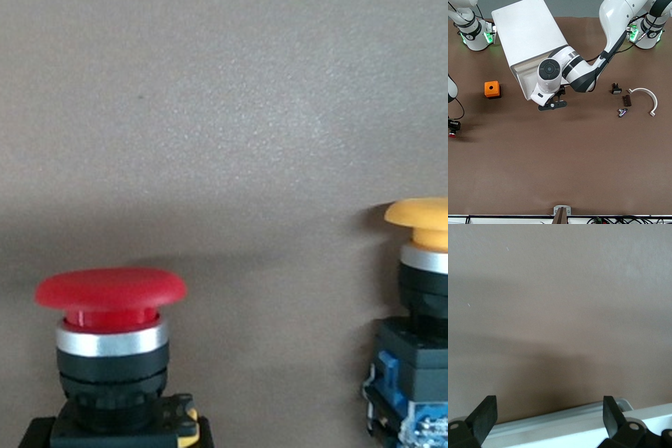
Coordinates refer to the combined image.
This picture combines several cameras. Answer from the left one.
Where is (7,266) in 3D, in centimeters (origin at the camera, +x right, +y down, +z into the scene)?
(-6.7, 1.3, 15.8)

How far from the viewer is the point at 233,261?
6.55 inches

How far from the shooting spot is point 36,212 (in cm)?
15.8

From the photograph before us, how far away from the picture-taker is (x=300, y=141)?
16.6 centimetres

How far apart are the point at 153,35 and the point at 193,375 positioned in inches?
4.10

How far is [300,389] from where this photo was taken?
0.172 m

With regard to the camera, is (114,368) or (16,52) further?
(16,52)

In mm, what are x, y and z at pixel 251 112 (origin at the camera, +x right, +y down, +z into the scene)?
(8, -33, 164)

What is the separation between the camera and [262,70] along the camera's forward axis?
16.3 cm

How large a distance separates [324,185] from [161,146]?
5.0 cm

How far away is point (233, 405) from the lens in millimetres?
170

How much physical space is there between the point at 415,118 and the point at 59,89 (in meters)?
0.106

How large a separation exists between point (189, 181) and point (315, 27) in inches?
2.28

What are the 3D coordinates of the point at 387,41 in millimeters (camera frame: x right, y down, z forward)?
(47, -53, 167)

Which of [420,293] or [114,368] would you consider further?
[420,293]

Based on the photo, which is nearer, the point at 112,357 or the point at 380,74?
the point at 112,357

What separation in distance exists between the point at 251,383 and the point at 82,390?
0.200 ft

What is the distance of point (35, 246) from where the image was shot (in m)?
0.159

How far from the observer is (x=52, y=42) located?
155 millimetres

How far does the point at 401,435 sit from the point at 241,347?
50 millimetres

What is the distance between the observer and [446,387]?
0.148 meters
